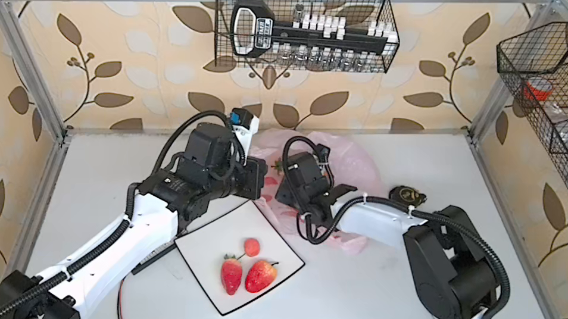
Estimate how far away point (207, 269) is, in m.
0.940
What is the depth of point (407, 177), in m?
1.127
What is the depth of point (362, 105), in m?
1.201
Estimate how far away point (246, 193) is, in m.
0.732
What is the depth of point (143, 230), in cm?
53.6
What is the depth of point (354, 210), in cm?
69.5
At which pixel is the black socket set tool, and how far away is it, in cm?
(255, 28), 85.6 cm
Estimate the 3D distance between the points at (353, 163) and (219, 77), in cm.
42.0
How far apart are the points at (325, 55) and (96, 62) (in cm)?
57.6
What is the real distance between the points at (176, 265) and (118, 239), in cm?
47.7
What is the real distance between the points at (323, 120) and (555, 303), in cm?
69.1
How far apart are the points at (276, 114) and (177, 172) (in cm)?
64.0
